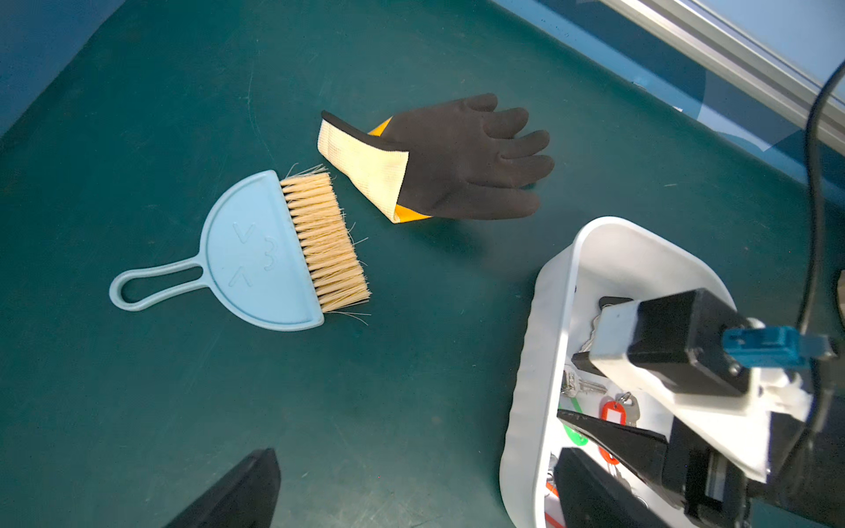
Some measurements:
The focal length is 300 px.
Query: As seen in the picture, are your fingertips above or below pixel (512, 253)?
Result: In the picture, the fingertips are below pixel (512, 253).
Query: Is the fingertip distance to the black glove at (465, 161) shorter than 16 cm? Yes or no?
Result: no
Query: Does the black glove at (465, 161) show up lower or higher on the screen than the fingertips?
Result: The black glove at (465, 161) is higher in the photo.
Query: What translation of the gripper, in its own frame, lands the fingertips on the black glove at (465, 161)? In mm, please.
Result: Shift 42 mm to the right, 58 mm up and 213 mm forward.
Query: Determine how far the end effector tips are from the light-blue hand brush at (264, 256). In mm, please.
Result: Looks like 175 mm.
